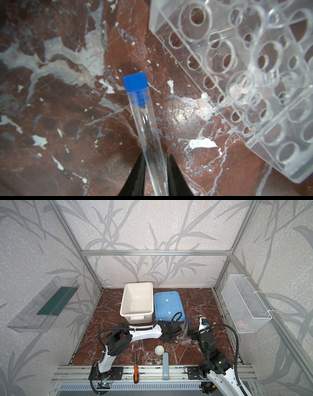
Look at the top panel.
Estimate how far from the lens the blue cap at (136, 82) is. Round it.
3 in
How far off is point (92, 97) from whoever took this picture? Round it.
3 in
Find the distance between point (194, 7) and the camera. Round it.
3 in
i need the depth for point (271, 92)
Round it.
4 in
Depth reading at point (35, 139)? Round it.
3 in
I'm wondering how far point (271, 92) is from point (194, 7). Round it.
4 in
